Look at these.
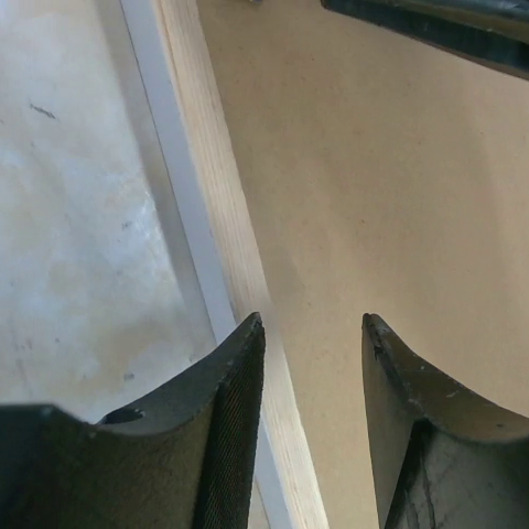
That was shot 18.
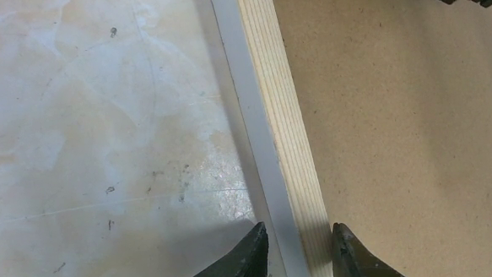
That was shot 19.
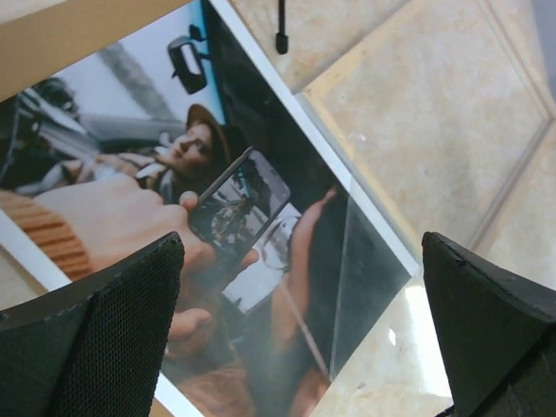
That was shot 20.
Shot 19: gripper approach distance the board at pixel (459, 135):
7.6 cm.
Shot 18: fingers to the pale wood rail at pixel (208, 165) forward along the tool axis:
4.0 cm.
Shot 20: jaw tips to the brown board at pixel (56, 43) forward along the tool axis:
23.3 cm.
